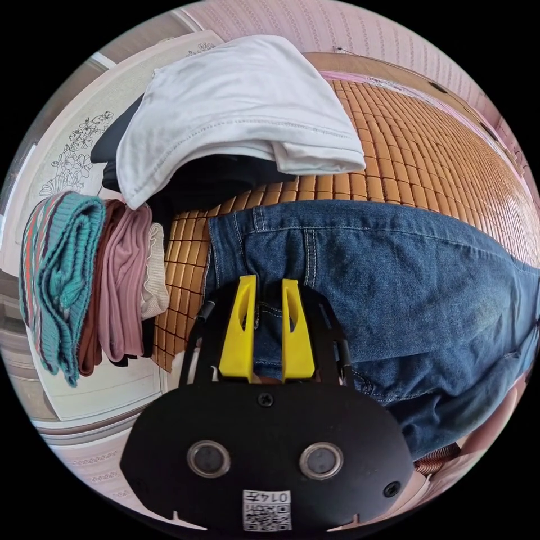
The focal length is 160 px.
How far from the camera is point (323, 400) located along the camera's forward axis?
45mm

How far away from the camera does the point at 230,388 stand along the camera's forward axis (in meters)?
0.049

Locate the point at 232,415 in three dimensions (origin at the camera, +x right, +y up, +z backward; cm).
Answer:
(-1.3, -4.7, -4.0)

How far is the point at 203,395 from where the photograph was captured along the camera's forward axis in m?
0.045

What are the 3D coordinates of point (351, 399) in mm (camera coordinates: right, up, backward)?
(30, -46, -44)

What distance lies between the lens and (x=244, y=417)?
0.040 meters

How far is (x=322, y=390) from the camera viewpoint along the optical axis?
48mm

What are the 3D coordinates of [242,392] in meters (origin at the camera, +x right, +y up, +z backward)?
(-0.011, -0.042, -0.048)

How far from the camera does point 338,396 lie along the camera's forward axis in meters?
0.046

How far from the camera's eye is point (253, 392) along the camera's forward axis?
4.8 cm

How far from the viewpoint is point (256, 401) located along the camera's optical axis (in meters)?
0.045

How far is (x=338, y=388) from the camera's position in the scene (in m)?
0.048
